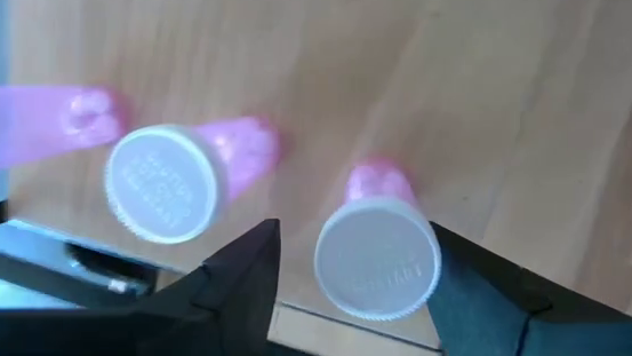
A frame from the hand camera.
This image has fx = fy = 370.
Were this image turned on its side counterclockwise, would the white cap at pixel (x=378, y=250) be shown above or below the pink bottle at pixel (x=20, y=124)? above
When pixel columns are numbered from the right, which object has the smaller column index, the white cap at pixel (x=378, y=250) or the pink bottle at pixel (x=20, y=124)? the white cap
